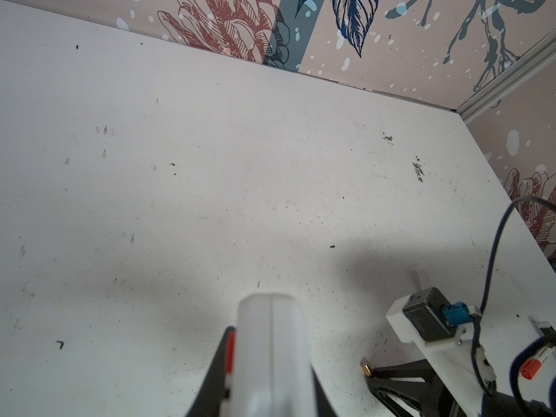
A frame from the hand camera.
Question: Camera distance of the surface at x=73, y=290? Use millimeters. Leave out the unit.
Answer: 220

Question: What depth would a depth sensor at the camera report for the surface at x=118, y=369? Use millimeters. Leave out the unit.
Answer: 211

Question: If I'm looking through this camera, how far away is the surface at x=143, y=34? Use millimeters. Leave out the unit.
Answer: 427

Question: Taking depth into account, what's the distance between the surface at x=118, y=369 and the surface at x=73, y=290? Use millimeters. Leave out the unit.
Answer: 85

